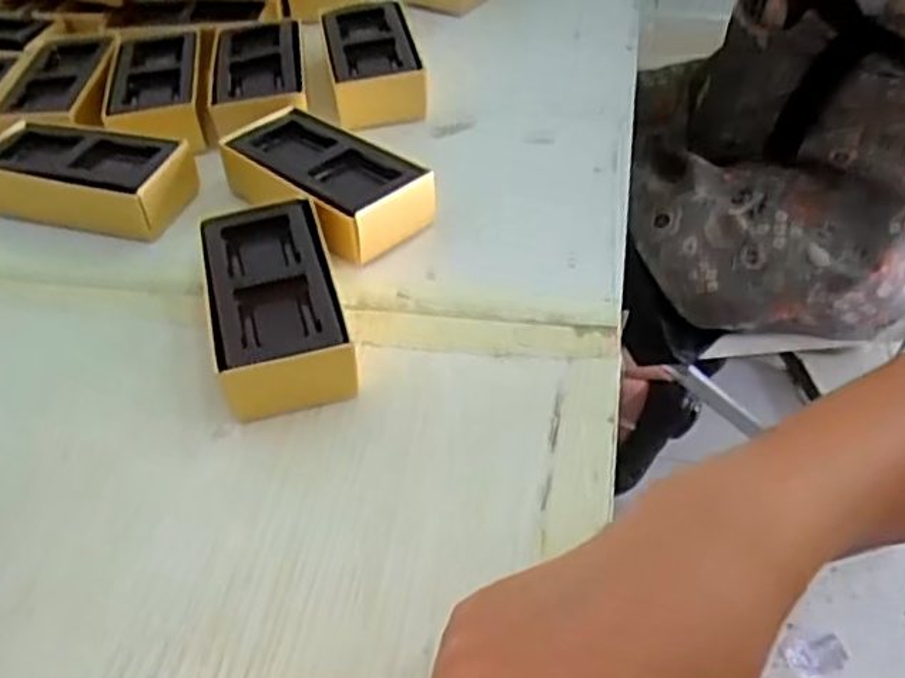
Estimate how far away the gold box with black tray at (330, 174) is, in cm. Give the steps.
Edges: (221, 140), (420, 231)
Physical span ≈ 11.9 cm
Span in the image = √((420 − 221)² + (231 − 140)²) = 219 px
Focal length ≈ 850 px
Distance = focal length × physical span / span in the image = 850 × 11.9 / 219 = 46.2 cm
